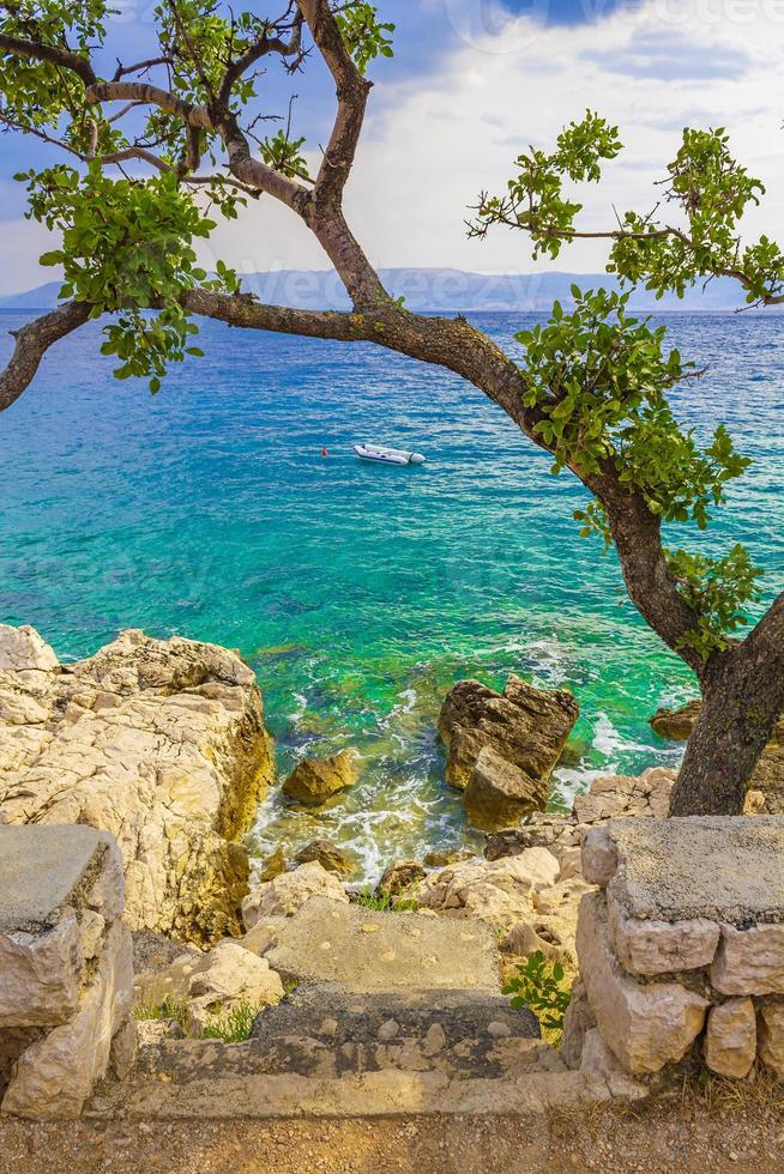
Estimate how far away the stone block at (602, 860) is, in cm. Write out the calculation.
Edge pixels: (599, 826), (600, 886)
Real span ≈ 30.7 cm
Span in the image = sqrt((600 - 599)^2 + (886 - 826)^2) = 60 px
Focal length ≈ 760 px
Distance from the camera = focal length * real span / span in the image = 760 * 30.7 / 60 = 388.9 cm
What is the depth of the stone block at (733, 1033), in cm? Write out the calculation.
Edge pixels: (731, 998), (731, 1079)
Real span ≈ 36.6 cm
Span in the image = 1079 - 998 = 81 px
Distance from the camera = focal length * real span / span in the image = 760 * 36.6 / 81 = 343.4 cm
